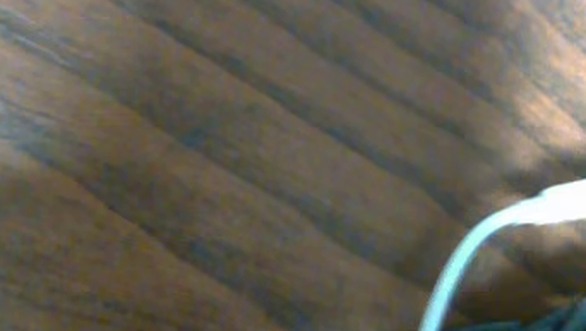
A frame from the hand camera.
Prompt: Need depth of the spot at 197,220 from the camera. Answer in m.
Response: around 0.096 meters

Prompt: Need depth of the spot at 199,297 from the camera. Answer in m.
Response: around 0.097 meters

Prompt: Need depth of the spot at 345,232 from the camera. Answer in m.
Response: around 0.105 meters

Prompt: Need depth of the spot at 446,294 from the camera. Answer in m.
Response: around 0.110 meters

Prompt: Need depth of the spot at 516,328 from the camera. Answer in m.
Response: around 0.116 meters

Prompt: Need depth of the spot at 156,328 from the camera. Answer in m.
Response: around 0.094 meters

